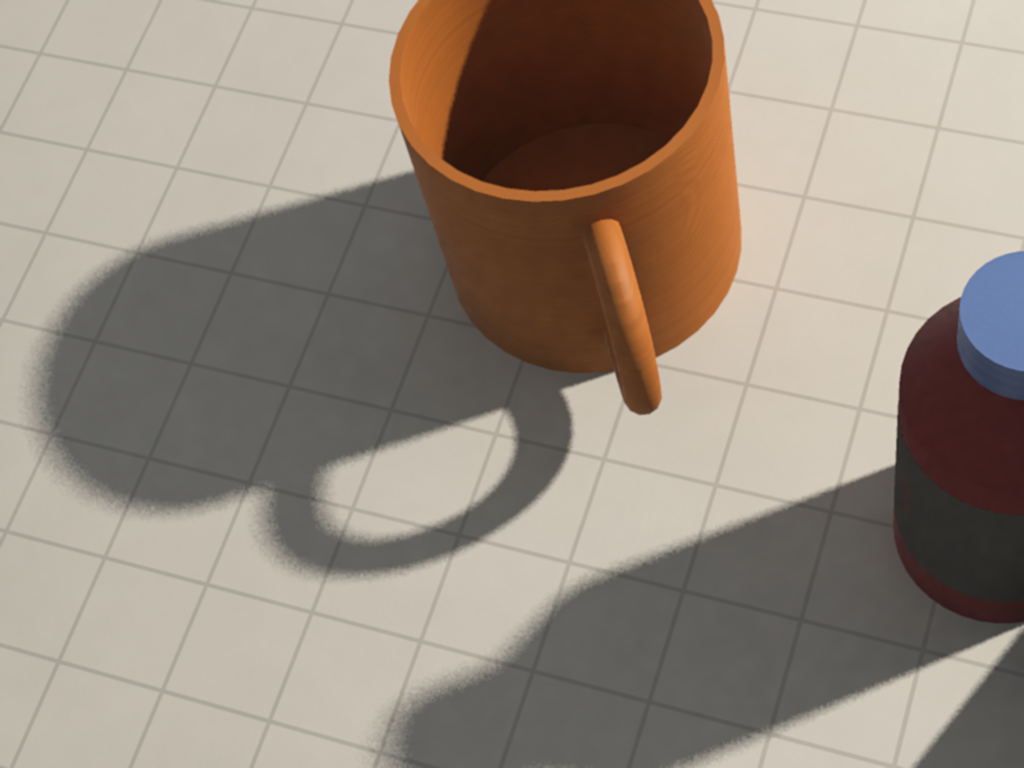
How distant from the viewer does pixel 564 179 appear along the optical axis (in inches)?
23.26

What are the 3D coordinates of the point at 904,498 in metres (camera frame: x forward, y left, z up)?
(0.488, -0.096, -0.028)

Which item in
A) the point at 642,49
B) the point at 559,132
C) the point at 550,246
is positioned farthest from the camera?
the point at 559,132

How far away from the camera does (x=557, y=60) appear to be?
571mm

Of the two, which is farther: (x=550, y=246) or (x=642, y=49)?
(x=642, y=49)

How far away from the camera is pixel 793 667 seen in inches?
20.19

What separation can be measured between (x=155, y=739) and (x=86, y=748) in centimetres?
1.9

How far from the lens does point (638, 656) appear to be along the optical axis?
52.1cm

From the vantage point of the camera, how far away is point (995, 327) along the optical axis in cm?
42.3

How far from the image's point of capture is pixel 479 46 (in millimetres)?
552

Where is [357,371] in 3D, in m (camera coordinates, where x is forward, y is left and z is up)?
(0.575, 0.045, 0.004)

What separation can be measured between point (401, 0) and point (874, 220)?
17.2cm

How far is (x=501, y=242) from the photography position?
0.509m

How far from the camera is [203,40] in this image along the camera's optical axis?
0.643 meters

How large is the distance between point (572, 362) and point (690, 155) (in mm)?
85

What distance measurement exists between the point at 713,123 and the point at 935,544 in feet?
0.388

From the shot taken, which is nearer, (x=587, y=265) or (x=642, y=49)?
(x=587, y=265)

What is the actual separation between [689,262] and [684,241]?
0.037ft

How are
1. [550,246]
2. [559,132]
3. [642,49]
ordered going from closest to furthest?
[550,246], [642,49], [559,132]

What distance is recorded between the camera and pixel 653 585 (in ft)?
1.737

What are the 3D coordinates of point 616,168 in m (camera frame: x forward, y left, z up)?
(0.590, -0.031, 0.064)

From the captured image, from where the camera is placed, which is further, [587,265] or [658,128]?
[658,128]
